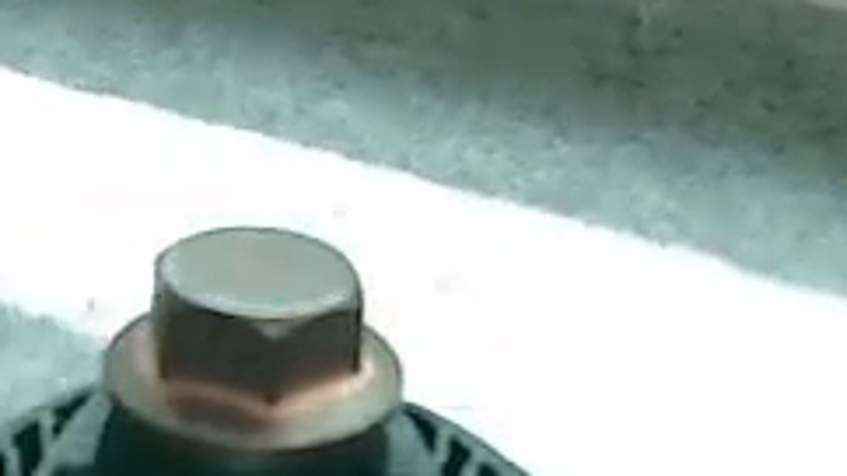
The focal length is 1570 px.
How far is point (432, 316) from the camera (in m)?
0.329
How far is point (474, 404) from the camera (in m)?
0.307
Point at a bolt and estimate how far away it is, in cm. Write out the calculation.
Location: (257, 309)
Edge pixels: (152, 316), (362, 316)
Size in pixels = 362 - 152 = 210 px
Actual size ~ 1.5 cm
Distance = focal length * actual size / size in pixels = 1570 * 1.5 / 210 = 11.2 cm
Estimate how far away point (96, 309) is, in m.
0.326
